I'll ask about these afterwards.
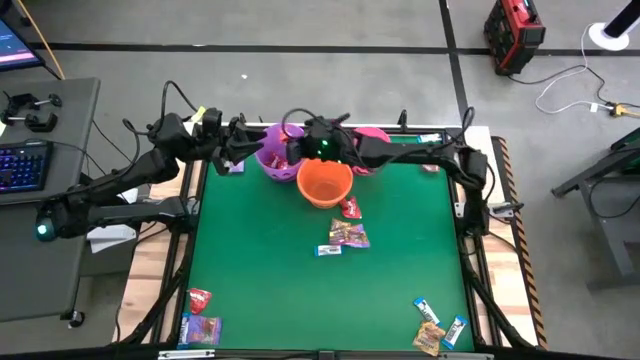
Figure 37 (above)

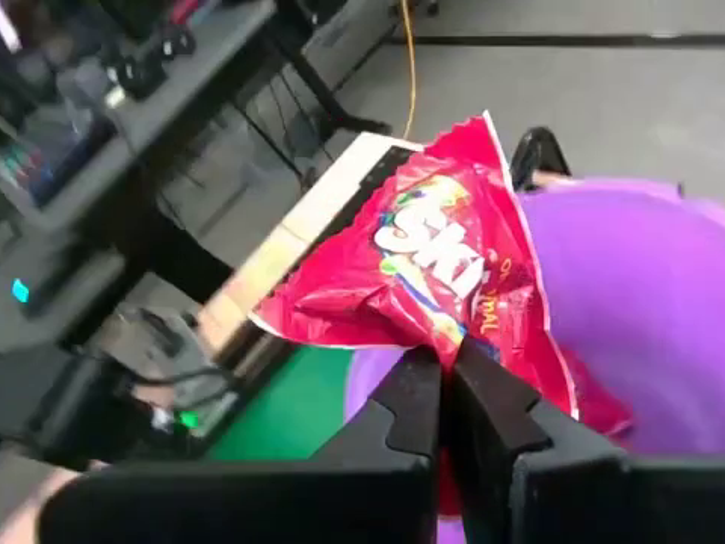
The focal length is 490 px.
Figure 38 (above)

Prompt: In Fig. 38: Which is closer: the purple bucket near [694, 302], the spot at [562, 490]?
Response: The spot at [562, 490] is closest.

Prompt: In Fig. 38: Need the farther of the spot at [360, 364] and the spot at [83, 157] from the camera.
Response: The spot at [83, 157] is further away.

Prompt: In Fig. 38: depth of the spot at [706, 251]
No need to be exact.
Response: The camera is 19 centimetres from the spot at [706, 251].

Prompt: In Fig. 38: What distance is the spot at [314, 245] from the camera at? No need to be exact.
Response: Its depth is about 54 centimetres.

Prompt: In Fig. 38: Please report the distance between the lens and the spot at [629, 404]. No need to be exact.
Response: Depth: 25 centimetres.

